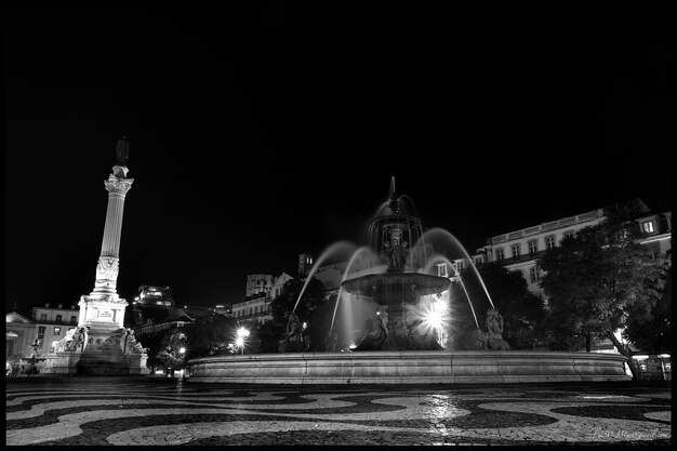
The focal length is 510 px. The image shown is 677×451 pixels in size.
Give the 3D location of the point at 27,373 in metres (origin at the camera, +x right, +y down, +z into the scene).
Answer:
(-25.29, 12.05, 41.25)

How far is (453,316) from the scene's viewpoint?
168 ft

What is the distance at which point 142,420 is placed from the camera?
5.83 meters

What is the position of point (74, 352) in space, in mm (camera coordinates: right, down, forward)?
(-18821, 9006, 36094)

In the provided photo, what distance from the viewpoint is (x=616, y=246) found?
114 feet

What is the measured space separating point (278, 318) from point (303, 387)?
5136 cm

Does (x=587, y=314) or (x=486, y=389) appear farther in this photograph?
(x=587, y=314)

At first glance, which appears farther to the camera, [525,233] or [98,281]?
[525,233]

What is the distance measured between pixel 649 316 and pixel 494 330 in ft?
69.1

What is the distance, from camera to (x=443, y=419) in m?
5.83

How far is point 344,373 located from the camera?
48.1ft

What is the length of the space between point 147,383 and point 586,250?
30.0 m

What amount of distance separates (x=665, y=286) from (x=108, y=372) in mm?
39723

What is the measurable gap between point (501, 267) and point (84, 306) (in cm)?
3827

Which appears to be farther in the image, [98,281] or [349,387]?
[98,281]

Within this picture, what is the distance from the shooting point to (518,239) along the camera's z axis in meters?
61.8

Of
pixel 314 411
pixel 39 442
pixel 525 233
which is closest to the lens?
pixel 39 442

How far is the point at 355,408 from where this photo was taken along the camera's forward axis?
7223 millimetres

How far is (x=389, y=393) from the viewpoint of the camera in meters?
10.5

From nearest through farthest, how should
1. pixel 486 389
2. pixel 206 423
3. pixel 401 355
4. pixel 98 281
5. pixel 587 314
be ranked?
pixel 206 423 → pixel 486 389 → pixel 401 355 → pixel 587 314 → pixel 98 281

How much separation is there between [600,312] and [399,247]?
1869 cm

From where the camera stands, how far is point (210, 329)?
2729 inches

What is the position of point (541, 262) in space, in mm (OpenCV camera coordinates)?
(15558, 2821, 38906)
